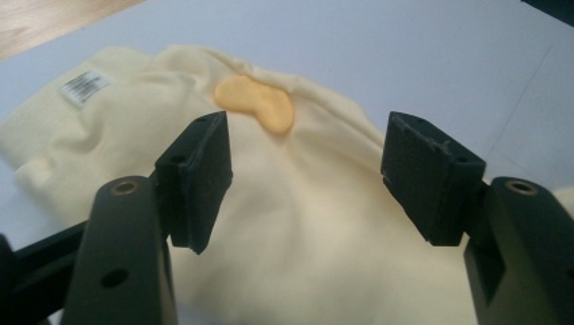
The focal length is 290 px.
the spot at (26, 239) z distance from camera: 0.153 metres.
viewer distance to the spot at (218, 125): 0.105 metres.
the small white label at (84, 85) camera range: 0.141 metres.
the spot at (364, 46) camera range: 0.266 metres.
the spot at (329, 309) range from camera: 0.133 metres.
